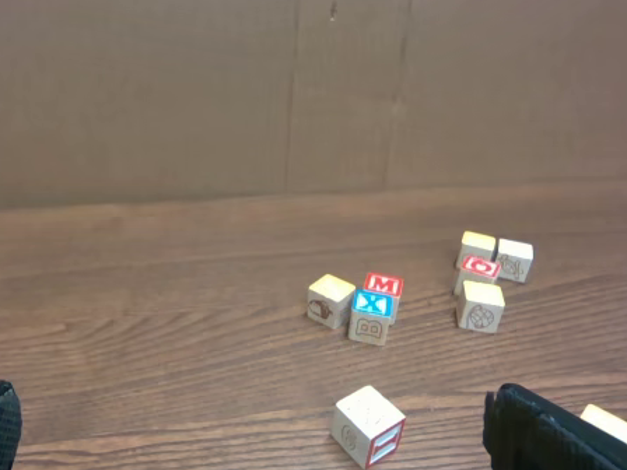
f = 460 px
Am I supposed to move up or down in my camera frame to point at the white block @ 368,423? Tell me briefly. Needs to go down.
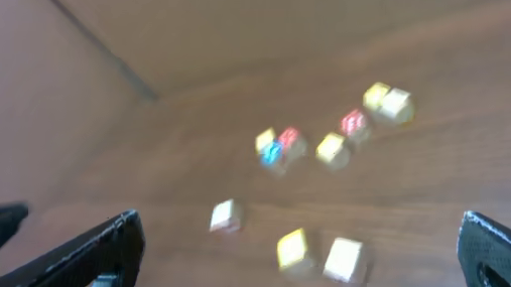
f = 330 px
Am I supposed to move up or down in my camera frame to point at the yellow block @ 294,250? Tell me briefly. Needs to go down.
